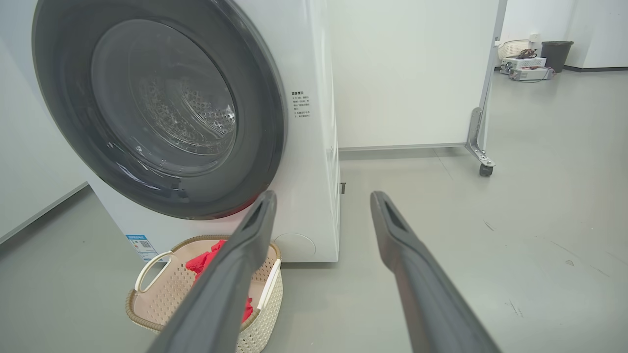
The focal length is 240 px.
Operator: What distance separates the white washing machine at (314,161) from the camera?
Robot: 462 millimeters.
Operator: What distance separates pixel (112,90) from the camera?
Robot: 458 millimeters.
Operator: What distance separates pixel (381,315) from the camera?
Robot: 521 millimeters.
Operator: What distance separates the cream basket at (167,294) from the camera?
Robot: 530 millimeters.
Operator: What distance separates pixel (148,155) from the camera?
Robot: 513 millimeters.
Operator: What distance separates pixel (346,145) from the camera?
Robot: 1095 millimeters.
